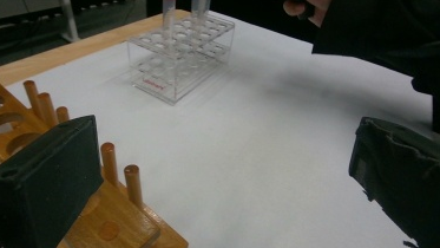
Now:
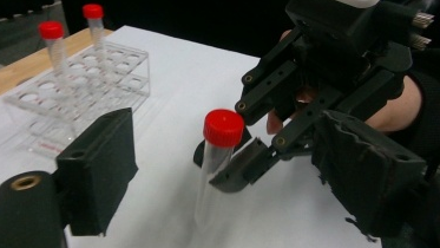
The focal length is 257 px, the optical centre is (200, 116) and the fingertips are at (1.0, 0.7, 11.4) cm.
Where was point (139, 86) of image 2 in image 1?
[221, 52]
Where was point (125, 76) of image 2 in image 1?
[213, 39]
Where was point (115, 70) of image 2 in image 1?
[207, 32]
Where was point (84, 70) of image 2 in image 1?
[184, 29]
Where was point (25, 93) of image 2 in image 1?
[142, 37]
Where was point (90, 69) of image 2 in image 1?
[188, 29]
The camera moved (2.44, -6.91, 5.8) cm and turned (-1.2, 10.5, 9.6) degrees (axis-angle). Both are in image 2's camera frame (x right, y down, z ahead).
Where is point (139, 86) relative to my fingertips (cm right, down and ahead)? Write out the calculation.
In image 1: (221, 52)
Lens distortion: small
Corrected for the turn = (221, 52) rotated by (1.2, -10.5, -9.6) degrees = (162, 47)
Shift in y = 47 - 86 = -39 px
Pixels from centre = 47 - 116 = -69 px
Depth = (focal length * move down - pixels from centre * move ahead) / shift = (257 * (-6.91) - (-69) * 5.8) / (-39) = (-1775.87 - (-400.2)) / (-39) = -1375.67 / (-39) = 35.3 cm
Right of the camera = (x - centre x) * depth / focal length = (139 - 200) * 35.3 / 257 = -8.4 cm
Down from the camera = (y - centre y) * depth / focal length = (86 - 116) * 35.3 / 257 = -4.1 cm
From the fingertips = (right, down, depth) - fingertips = (-8.4, -4.1, 35.3) - (1.0, 0.7, 11.4) = (-9.4, -4.8, 23.9) cm
Between the fingers? no
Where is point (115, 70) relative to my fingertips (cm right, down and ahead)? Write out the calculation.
In image 1: (207, 32)
Lens distortion: small
Corrected for the turn = (207, 32) rotated by (1.2, -10.5, -9.6) degrees = (145, 29)
Shift in y = 29 - 70 = -41 px
Pixels from centre = 29 - 116 = -87 px
Depth = (focal length * move down - pixels from centre * move ahead) / shift = (257 * (-6.91) - (-87) * 5.8) / (-41) = (-1775.87 - (-504.6)) / (-41) = -1271.27 / (-41) = 31.0 cm
Right of the camera = (x - centre x) * depth / focal length = (115 - 200) * 31.0 / 257 = -10.3 cm
Down from the camera = (y - centre y) * depth / focal length = (70 - 116) * 31.0 / 257 = -5.5 cm
From the fingertips = (right, down, depth) - fingertips = (-10.3, -5.5, 31.0) - (1.0, 0.7, 11.4) = (-11.3, -6.2, 19.6) cm
Between the fingers? no
